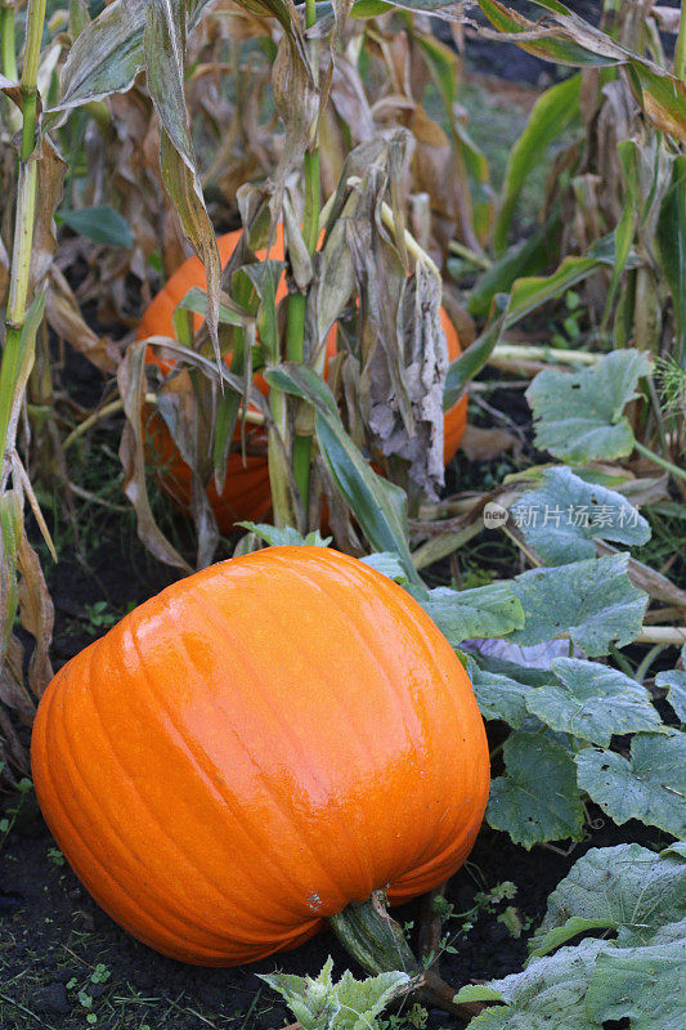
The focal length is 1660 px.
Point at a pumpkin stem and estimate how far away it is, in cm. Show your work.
Pixel: (391, 952)
Opposite edges: (343, 910), (465, 1017)
Apparent size = sqrt((465 - 343)**2 + (1017 - 910)**2) = 162 px
Real size ~ 13.4 cm
Depth = focal length * real size / apparent size = 1660 * 13.4 / 162 = 137.3 cm
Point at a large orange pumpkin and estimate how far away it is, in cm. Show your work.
Pixel: (263, 756)
Opposite edges: (50, 825), (467, 686)
Apparent size = sqrt((467 - 50)**2 + (825 - 686)**2) = 440 px
Real size ~ 35.9 cm
Depth = focal length * real size / apparent size = 1660 * 35.9 / 440 = 135.4 cm
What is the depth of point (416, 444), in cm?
183.0
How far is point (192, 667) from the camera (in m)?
1.359
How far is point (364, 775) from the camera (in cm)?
133.4
